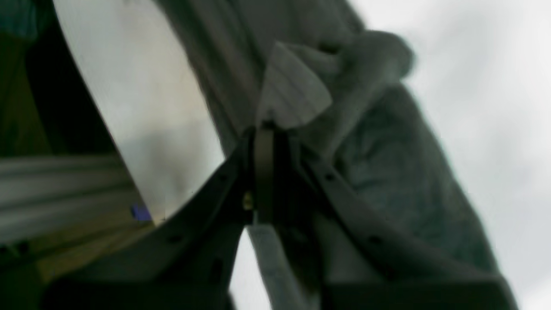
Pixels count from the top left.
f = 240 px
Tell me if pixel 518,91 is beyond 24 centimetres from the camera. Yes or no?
no
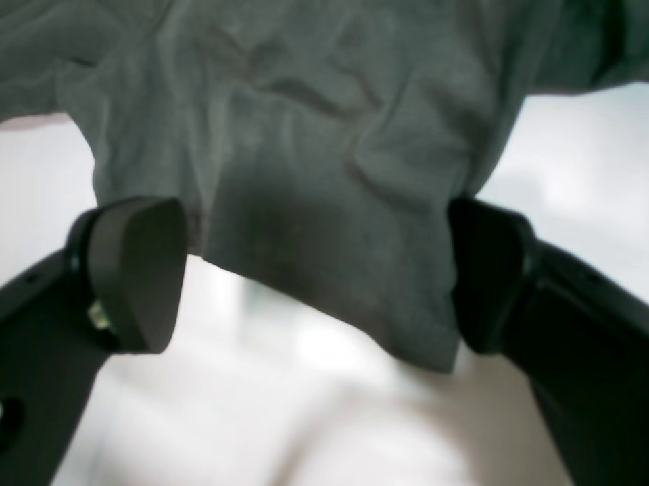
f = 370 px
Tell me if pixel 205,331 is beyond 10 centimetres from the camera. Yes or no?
yes
